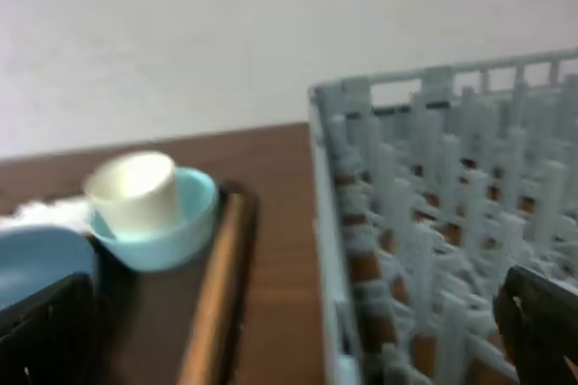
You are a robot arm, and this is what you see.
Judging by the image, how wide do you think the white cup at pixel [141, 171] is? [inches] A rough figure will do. around 3 inches
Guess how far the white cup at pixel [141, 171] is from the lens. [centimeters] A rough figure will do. around 38 centimeters
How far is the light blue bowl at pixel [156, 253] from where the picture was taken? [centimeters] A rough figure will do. around 35 centimeters
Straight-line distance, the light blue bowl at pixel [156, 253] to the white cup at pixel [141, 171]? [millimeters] around 77 millimeters
